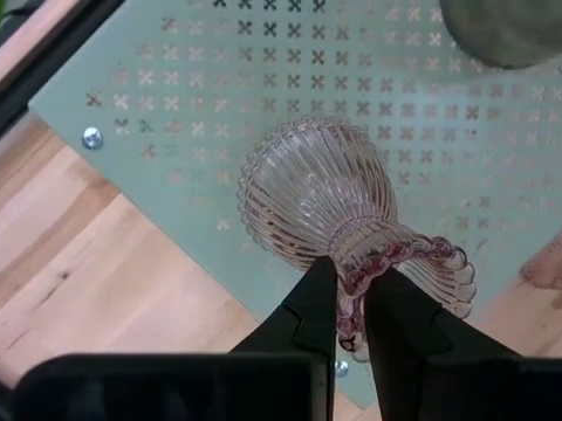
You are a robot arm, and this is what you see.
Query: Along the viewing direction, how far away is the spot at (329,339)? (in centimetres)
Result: Estimated at 6.2 centimetres.
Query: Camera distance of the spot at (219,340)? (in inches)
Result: I'd estimate 14.4 inches.
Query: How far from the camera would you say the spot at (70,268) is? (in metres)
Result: Estimated at 0.350 metres.
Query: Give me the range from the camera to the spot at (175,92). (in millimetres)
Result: Estimated at 179 millimetres.
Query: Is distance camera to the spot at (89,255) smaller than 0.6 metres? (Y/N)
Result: Y
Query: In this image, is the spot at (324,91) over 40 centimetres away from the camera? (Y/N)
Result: N
